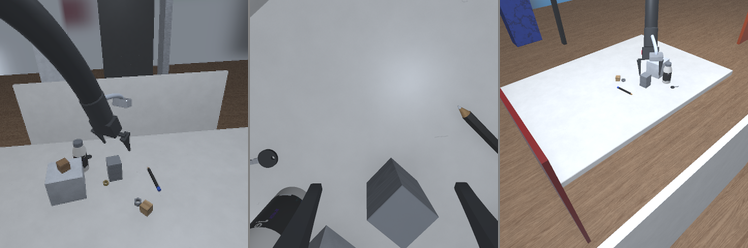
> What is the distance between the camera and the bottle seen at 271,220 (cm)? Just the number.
14.9
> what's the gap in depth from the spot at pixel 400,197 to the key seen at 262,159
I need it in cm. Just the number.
5.1
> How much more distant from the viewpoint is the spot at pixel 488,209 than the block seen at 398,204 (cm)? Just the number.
7.6
